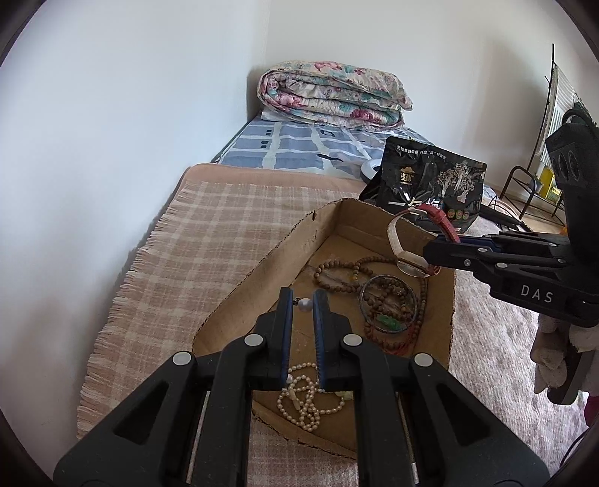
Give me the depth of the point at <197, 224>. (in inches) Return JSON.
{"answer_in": 12.9}
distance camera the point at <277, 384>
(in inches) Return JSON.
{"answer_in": 2.6}
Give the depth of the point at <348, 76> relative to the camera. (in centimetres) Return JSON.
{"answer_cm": 81.0}
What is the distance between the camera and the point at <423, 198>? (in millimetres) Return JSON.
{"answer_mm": 331}
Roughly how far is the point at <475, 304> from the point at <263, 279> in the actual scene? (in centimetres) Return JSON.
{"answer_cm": 29.3}
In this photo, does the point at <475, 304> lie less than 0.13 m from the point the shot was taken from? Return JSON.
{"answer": false}
